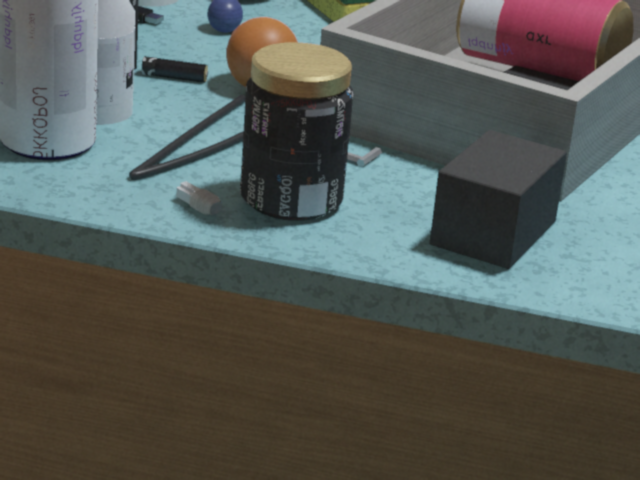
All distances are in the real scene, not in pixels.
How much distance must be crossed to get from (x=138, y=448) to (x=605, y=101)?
38.89 inches

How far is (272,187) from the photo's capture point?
1036mm

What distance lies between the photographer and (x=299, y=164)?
3.364 ft

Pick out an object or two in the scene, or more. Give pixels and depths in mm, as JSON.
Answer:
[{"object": "box", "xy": [497, 198], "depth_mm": 997}, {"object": "plug", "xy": [199, 198], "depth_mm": 1045}]

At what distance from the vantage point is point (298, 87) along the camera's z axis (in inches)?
39.52

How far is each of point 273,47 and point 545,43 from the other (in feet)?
0.840

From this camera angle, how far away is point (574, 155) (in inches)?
43.36

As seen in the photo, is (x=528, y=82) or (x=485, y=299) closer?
(x=485, y=299)

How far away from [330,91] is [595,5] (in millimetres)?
281

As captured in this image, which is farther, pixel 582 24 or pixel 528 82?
pixel 582 24

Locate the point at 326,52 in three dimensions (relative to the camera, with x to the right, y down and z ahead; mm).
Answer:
(4, -122, 1043)

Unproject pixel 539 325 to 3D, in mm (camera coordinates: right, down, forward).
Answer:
(133, 52, 973)

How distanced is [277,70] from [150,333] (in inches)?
47.88

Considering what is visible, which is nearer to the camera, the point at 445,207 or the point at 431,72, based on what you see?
the point at 445,207

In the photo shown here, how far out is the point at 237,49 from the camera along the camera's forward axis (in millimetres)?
1210

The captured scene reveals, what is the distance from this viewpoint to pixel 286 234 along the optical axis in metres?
1.033

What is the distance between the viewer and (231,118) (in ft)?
3.904

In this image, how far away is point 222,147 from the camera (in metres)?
1.134
